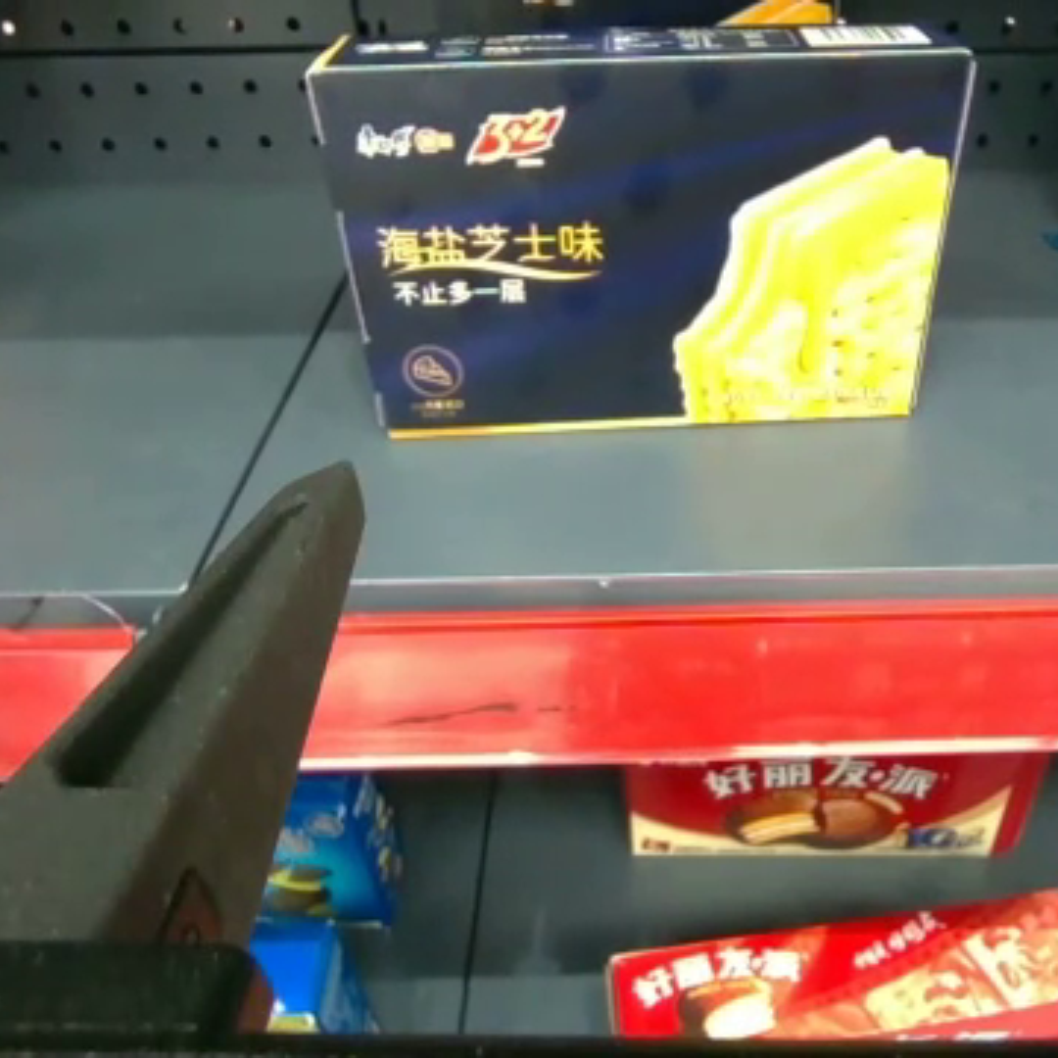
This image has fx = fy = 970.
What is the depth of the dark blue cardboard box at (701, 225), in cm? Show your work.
Physical span ≈ 17.4 cm
Edge pixels: (344, 239), (943, 217)
Span in the image = √((943 - 344)² + (239 - 217)²) = 599 px
Depth = focal length × physical span / span in the image = 970 × 17.4 / 599 = 28.2 cm
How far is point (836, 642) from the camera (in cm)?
24.9
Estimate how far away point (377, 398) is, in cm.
29.4
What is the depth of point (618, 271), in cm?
28.4
